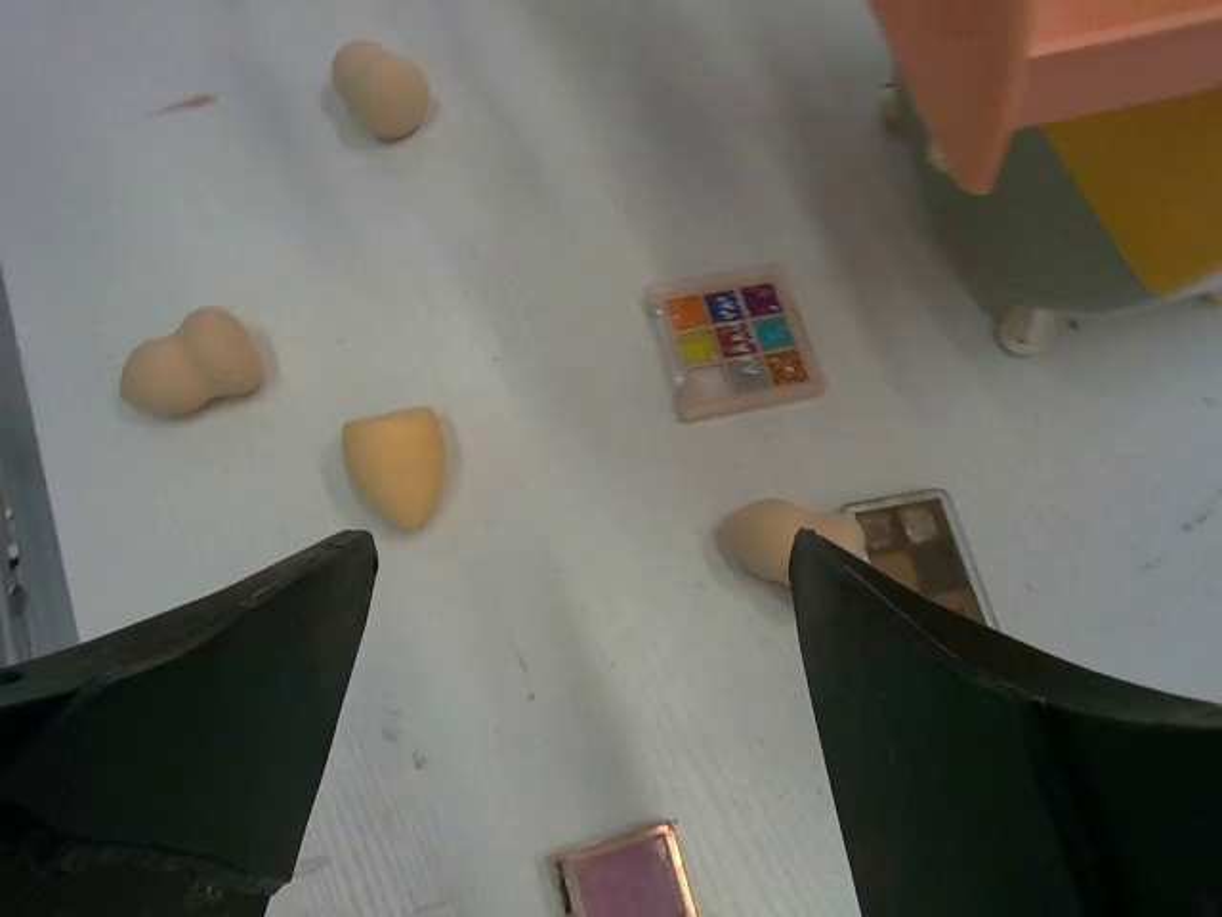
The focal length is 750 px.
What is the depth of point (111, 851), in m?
0.073
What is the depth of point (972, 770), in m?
0.074
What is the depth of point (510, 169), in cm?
39.3
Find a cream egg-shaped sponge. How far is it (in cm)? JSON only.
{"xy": [392, 449], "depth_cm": 29.0}
